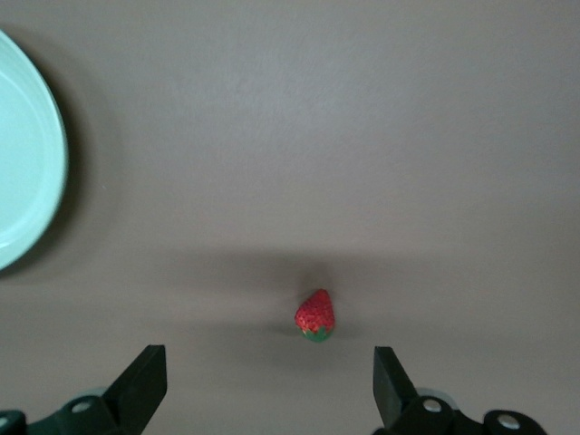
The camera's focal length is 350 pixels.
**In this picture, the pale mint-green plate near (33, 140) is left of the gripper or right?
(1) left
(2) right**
(1) left

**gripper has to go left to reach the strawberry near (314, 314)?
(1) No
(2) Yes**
(1) No

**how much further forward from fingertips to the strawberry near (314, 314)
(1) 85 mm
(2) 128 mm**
(1) 85 mm

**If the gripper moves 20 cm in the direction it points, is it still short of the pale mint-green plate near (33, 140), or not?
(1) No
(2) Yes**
(1) No

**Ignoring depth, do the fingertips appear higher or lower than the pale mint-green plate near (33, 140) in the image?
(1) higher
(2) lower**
(2) lower

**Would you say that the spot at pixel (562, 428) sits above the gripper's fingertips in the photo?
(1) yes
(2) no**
(2) no

